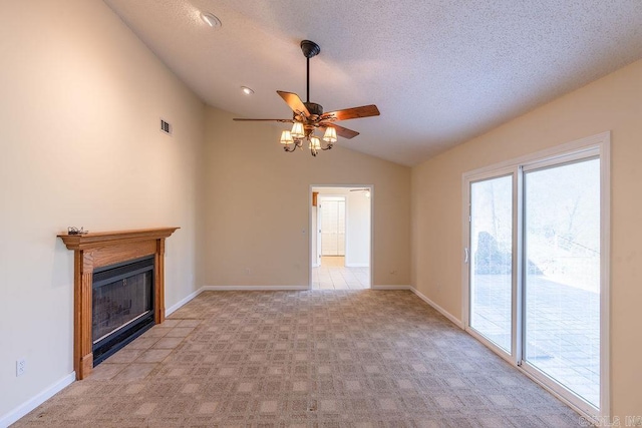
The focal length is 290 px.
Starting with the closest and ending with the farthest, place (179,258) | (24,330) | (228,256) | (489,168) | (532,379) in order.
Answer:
(24,330), (532,379), (489,168), (179,258), (228,256)

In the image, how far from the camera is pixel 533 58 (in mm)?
1980

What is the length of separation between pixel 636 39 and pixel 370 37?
1547mm

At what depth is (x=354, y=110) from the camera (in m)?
2.36

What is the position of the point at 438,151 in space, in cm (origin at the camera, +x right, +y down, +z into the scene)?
(181, -96, 446)

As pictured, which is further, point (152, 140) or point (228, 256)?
point (228, 256)

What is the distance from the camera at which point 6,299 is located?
203 cm

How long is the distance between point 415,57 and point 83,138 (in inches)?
121

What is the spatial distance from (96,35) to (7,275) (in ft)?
7.75

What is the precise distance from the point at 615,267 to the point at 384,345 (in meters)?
2.19

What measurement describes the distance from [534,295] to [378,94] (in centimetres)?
251

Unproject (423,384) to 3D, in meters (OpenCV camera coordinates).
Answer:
(0.90, 1.49, 2.54)

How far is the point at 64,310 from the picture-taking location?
251 cm

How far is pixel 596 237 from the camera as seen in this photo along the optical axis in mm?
2109

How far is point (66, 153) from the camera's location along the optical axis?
253 cm

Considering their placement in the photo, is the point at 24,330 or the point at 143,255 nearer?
the point at 24,330

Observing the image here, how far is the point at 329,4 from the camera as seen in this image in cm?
204

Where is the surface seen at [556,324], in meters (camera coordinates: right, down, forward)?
(2.03, 0.95, 2.51)

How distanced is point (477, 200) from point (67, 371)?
4.59 meters

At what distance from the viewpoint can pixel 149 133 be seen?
387cm

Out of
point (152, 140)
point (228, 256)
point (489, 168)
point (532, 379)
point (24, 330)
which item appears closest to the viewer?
point (24, 330)

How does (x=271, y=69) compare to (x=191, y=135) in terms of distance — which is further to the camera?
(x=191, y=135)

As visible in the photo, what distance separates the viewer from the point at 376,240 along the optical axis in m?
5.88
